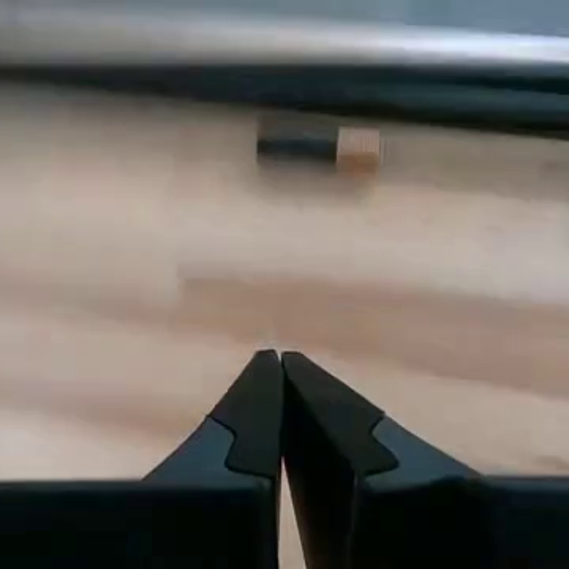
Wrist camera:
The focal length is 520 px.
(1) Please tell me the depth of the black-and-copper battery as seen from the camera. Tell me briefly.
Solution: It's roughly 8.1 inches from the lens.
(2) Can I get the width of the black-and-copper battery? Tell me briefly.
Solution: I'd say 0.6 inches.
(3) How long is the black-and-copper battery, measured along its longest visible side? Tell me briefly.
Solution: It's 1.9 inches long.
